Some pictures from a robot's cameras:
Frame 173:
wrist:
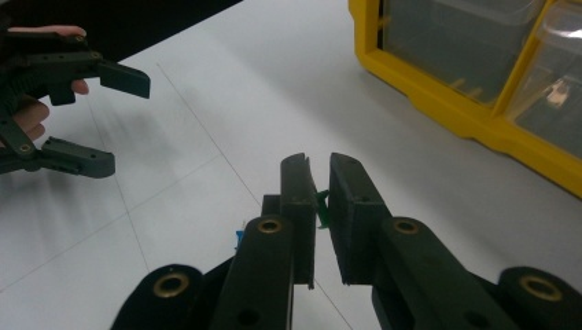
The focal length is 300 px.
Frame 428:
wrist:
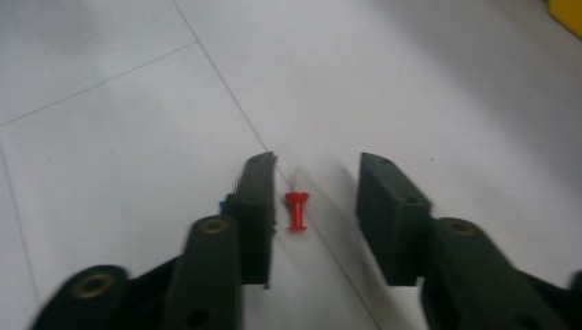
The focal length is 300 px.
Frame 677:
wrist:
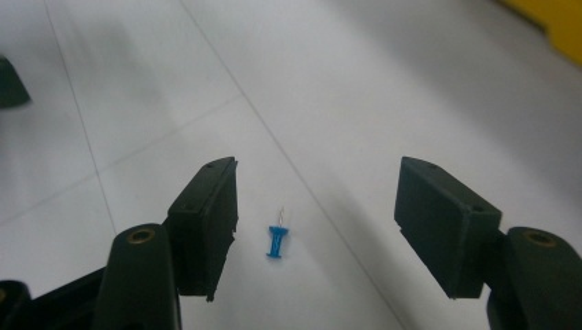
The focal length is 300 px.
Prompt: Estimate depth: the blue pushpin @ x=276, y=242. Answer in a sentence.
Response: From the viewpoint of this photo, the blue pushpin @ x=276, y=242 is 131 millimeters away.

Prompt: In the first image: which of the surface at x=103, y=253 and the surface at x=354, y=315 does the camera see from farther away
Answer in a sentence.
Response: Of the pair the surface at x=103, y=253 and the surface at x=354, y=315, the one farther out is the surface at x=103, y=253.

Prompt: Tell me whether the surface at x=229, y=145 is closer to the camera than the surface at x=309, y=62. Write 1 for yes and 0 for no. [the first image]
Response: 1

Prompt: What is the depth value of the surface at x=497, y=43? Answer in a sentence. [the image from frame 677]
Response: From the lens, the surface at x=497, y=43 is about 173 millimeters away.

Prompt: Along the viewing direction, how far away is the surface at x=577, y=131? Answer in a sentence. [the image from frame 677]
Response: The estimated depth of the surface at x=577, y=131 from the camera is 143 millimeters.

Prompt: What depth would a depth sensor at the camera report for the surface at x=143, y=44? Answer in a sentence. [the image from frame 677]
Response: The distance between the camera and the surface at x=143, y=44 comes out to 205 millimeters.

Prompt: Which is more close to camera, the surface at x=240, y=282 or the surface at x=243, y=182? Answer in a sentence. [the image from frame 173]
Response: Of the surface at x=240, y=282 and the surface at x=243, y=182, the lower depth value goes to the surface at x=240, y=282.

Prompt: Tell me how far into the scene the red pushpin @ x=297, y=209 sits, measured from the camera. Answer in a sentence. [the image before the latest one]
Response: Looking through the camera, the red pushpin @ x=297, y=209 is about 105 millimeters away.

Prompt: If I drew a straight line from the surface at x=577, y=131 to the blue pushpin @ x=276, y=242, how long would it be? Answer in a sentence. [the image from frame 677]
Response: The distance of the surface at x=577, y=131 from the blue pushpin @ x=276, y=242 is about 154 millimeters.

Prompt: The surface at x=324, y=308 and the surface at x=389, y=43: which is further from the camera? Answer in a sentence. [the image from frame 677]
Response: Between the surface at x=389, y=43 and the surface at x=324, y=308, the one that lies farther from the camera is the surface at x=389, y=43.

